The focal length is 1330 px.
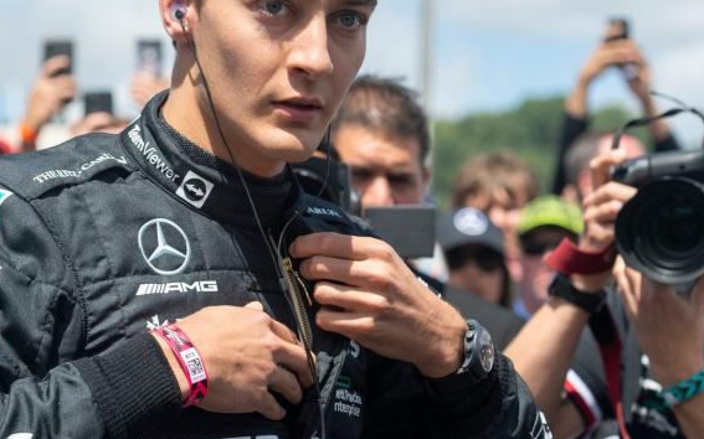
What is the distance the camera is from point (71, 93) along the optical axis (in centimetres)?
533

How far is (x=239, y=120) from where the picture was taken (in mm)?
2126

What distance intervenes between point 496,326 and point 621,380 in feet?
2.07

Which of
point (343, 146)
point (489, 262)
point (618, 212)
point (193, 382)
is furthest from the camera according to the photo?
point (489, 262)

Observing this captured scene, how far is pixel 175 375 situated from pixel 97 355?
0.13 m

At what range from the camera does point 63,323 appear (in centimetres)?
197

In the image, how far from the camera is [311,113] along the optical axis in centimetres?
214

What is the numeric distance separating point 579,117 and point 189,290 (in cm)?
459

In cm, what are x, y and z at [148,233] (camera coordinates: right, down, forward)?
(-32, 2, 208)

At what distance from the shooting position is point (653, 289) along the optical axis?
3.02 m

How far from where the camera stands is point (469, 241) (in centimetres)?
501

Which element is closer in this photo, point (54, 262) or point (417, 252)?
point (54, 262)

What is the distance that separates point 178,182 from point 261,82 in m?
0.22

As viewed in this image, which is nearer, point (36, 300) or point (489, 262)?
point (36, 300)

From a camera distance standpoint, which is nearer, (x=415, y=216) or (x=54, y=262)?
(x=54, y=262)

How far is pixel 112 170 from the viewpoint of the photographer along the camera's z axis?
84.7 inches

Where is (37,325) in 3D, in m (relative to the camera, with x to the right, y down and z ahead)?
(-0.46, 0.15, 1.92)

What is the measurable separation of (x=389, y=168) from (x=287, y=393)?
6.96 ft

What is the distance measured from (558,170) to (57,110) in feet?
8.63

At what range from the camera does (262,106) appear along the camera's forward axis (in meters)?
2.11

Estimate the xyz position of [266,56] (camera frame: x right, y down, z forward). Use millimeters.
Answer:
(-135, -257, 2094)

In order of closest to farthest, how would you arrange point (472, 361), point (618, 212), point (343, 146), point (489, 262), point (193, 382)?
point (193, 382) < point (472, 361) < point (618, 212) < point (343, 146) < point (489, 262)

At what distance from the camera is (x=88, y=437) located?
1807mm
